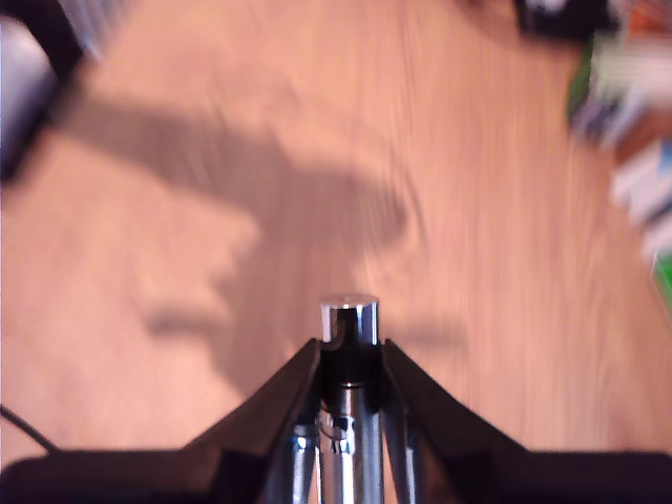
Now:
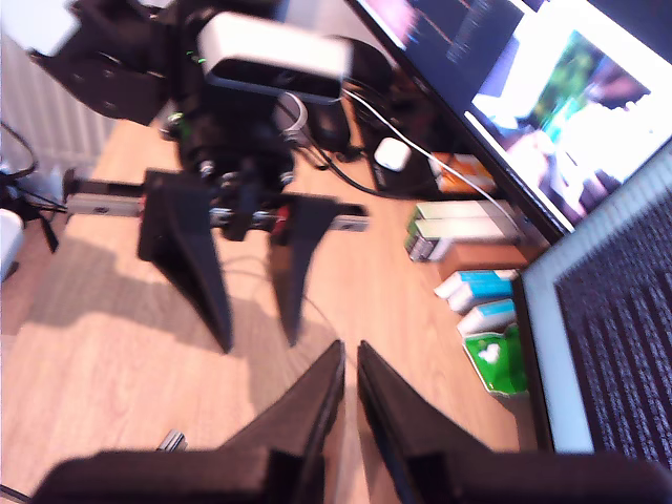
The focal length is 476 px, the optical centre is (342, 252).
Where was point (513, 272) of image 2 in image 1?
out of view
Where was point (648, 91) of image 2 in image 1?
out of view
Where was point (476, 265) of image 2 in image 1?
out of view
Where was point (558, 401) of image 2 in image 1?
out of view
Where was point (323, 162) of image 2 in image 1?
out of view
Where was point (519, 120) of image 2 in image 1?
out of view
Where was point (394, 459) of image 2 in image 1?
on the gripper
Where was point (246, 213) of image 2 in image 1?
out of view
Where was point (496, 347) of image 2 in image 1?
out of view
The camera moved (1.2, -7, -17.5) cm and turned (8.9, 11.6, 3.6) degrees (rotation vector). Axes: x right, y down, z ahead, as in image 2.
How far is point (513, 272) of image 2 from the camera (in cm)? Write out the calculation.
Match in image 1: out of view, so can't triangulate
Depth by eye ≈ 63.6 cm
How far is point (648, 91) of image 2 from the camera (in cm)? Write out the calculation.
Match in image 1: out of view, so can't triangulate
Depth by eye ≈ 46.1 cm
